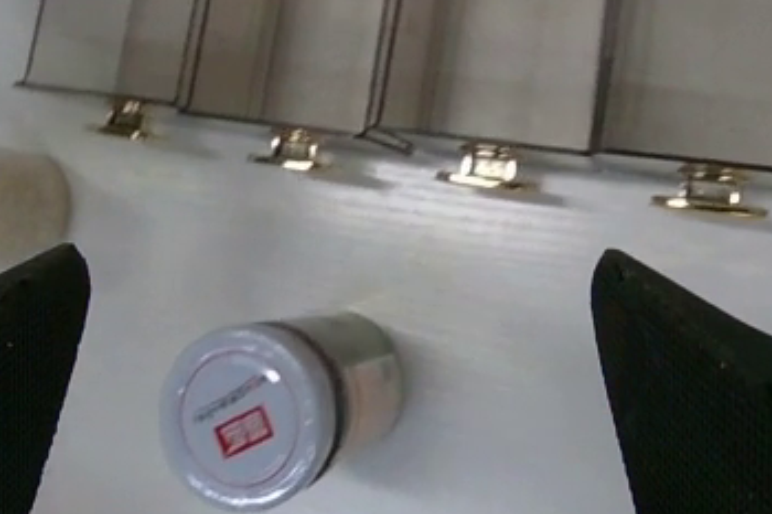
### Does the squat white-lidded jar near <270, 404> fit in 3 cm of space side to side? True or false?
false

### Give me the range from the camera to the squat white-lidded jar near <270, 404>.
The camera is 28.6 cm from the squat white-lidded jar near <270, 404>.

